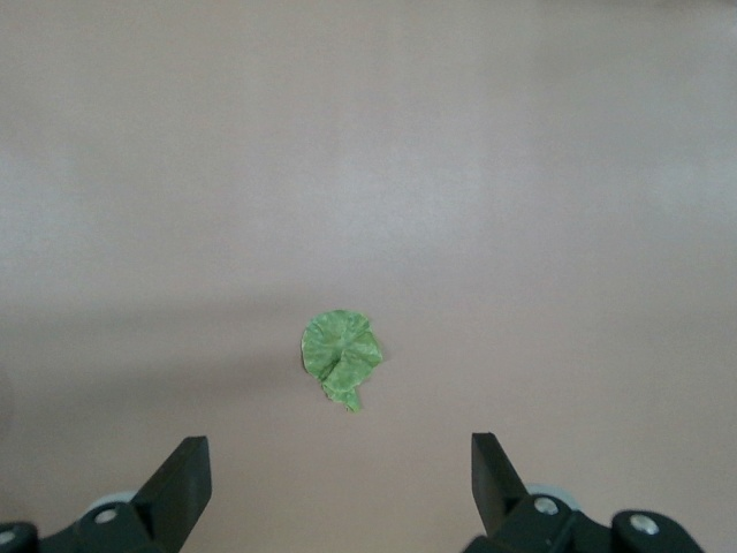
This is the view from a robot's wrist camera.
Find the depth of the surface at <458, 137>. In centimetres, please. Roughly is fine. 61 centimetres or so.
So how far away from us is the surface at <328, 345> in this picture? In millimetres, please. Somewhere near 607 millimetres.
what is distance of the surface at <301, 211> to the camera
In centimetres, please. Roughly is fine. That's 60 centimetres.
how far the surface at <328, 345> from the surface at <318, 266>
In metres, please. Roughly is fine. Looks like 0.11 metres.
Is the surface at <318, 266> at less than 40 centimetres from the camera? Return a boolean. False
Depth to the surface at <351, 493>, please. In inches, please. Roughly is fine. I'd say 25 inches.
